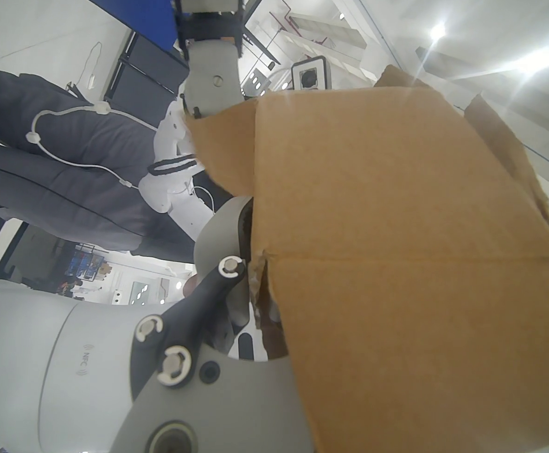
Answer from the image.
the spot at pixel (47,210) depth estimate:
1.7 feet
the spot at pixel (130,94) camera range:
12.1 feet
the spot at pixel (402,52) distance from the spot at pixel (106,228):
27.4 feet
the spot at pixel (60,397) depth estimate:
0.8 feet
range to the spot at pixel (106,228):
2.0 feet
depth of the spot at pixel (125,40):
10.5 feet
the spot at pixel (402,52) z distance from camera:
19.7 feet
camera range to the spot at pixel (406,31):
18.0 feet
